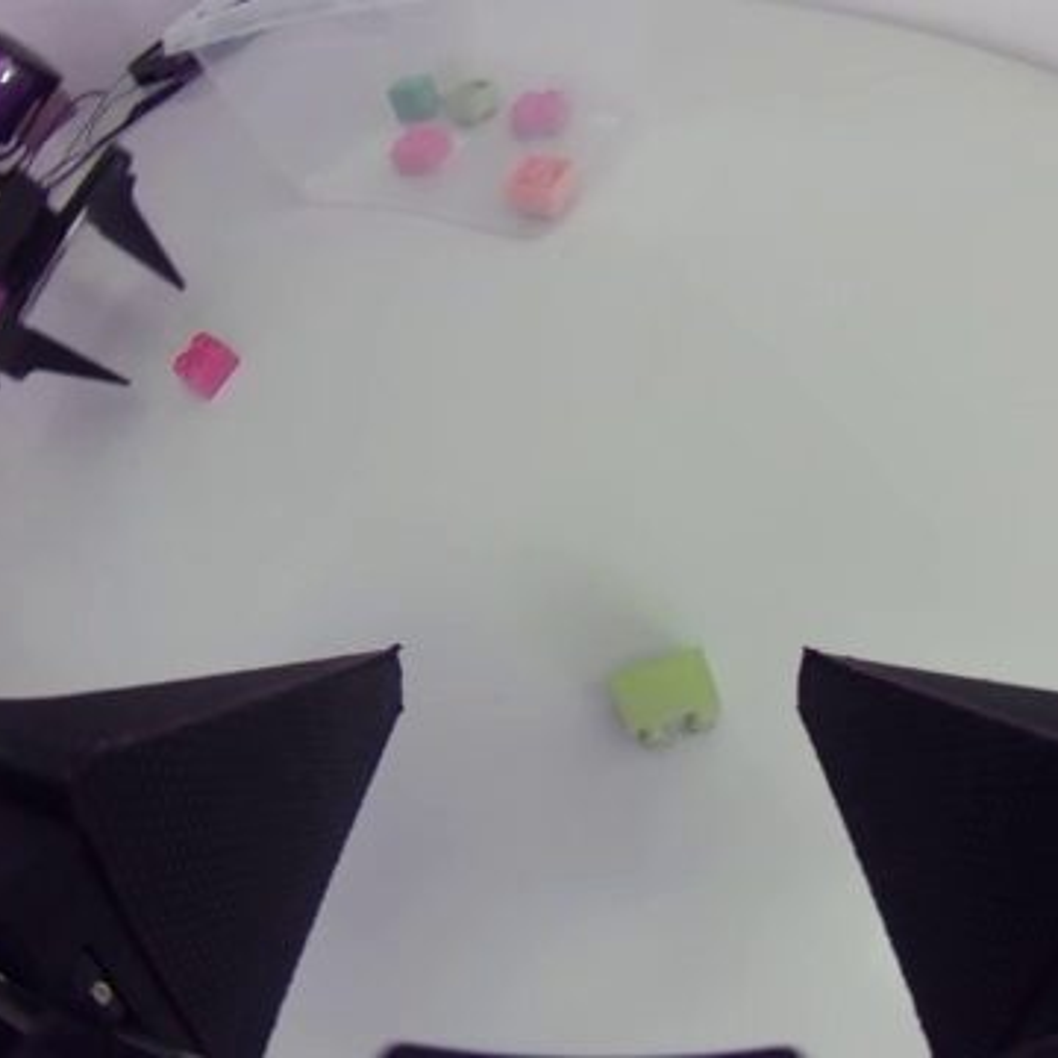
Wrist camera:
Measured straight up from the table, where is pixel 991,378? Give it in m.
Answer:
Its height is 0.000 meters.
